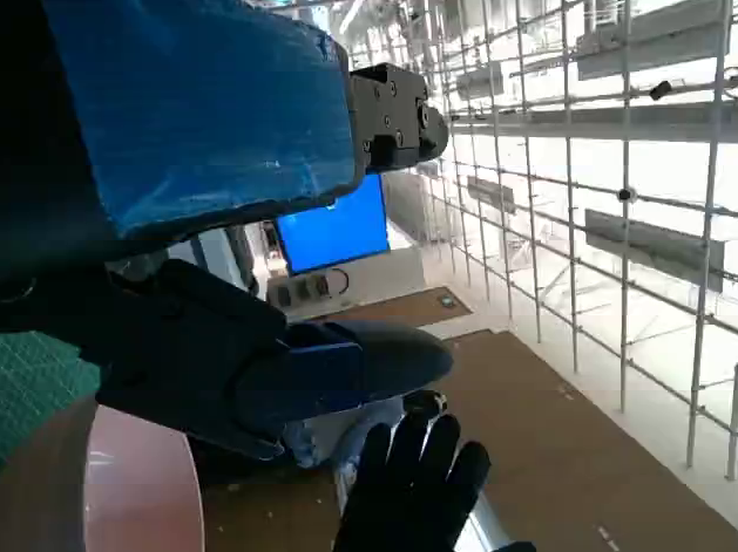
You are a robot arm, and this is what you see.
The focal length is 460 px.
Looking through the camera, the surface at x=622, y=381 is about 10.2 ft away.
The camera sees the surface at x=323, y=499 at a depth of 8.3 ft.
From the lens, the surface at x=460, y=151 is about 14.9 ft away.
Seen from the camera, of the surface at x=649, y=75 and the surface at x=496, y=66 the further one is the surface at x=496, y=66.
In camera coordinates, the surface at x=711, y=97 has a depth of 7.2 ft.
A string stretched from the surface at x=663, y=140 to the surface at x=496, y=66 would measure 5.6 ft.
